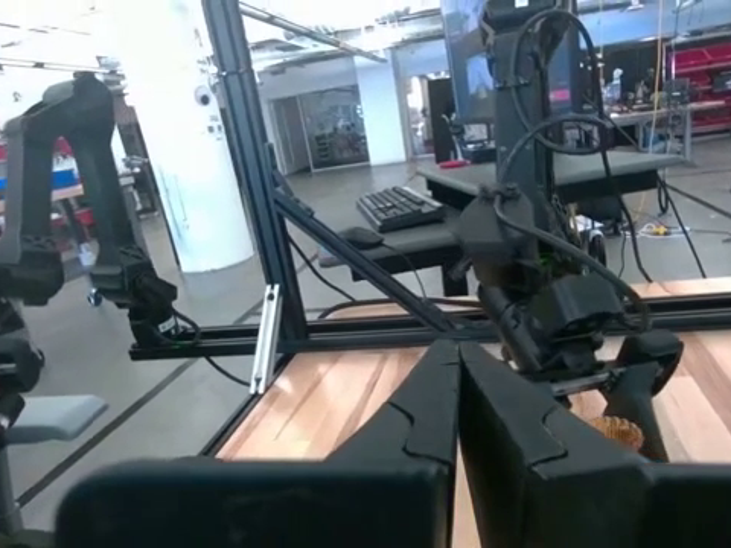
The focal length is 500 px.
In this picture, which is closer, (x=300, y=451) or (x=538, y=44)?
(x=538, y=44)

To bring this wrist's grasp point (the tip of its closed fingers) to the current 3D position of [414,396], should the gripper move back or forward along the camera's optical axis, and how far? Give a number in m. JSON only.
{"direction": "back", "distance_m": 0.032}

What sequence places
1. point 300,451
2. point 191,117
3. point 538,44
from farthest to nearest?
point 191,117 > point 300,451 > point 538,44

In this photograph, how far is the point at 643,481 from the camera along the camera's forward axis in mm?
34

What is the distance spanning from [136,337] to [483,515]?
81.5cm

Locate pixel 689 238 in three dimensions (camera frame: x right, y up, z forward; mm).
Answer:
(2214, 247, 3186)

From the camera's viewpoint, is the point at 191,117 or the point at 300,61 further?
the point at 300,61

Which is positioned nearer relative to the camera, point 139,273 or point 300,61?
point 139,273

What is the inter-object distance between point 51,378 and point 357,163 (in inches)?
116.17

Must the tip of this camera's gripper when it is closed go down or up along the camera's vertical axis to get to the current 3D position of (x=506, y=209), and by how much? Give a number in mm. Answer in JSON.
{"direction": "up", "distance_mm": 70}

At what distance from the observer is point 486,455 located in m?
0.077

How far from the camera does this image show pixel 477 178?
3.707ft

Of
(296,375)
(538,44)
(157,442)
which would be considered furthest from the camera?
(157,442)

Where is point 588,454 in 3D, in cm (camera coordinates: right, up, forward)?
(2.7, -2.2, 5.8)

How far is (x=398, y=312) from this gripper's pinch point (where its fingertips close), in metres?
0.662

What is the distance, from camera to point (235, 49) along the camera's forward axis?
0.625 m

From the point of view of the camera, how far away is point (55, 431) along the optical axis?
78.1 centimetres

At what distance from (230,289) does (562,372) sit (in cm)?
335.7

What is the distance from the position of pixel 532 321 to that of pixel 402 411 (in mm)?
312

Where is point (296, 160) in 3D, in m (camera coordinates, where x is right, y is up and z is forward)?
(-0.635, 1.065, 4.721)

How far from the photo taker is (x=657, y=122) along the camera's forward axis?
14.216 feet

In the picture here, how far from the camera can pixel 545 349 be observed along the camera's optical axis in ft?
1.158

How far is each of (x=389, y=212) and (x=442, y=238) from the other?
0.643ft

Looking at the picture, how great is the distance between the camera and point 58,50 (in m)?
4.371

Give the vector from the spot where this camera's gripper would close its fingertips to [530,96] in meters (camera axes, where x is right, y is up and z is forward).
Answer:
(0.127, 0.177, 0.321)

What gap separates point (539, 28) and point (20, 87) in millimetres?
5173

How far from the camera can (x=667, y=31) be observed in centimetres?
411.2
